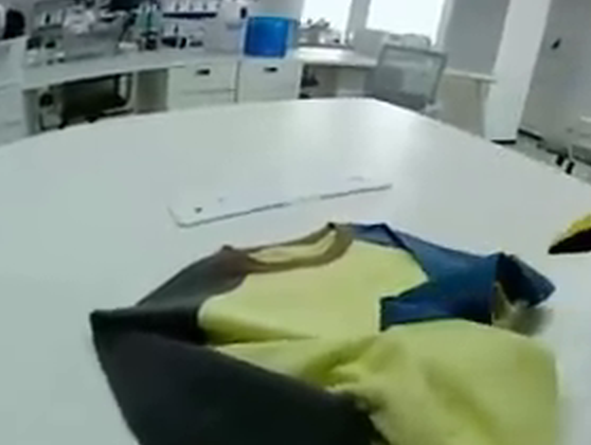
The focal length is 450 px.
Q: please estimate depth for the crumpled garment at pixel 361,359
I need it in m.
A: About 0.248 metres from the camera.
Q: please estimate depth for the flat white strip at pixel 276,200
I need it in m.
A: About 0.551 metres from the camera.
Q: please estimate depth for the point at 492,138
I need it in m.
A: About 4.252 metres from the camera.
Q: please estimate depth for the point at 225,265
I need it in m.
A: About 0.397 metres from the camera.
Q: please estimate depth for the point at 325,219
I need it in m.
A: About 0.508 metres from the camera.
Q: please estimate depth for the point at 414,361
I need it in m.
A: About 0.227 metres from the camera.
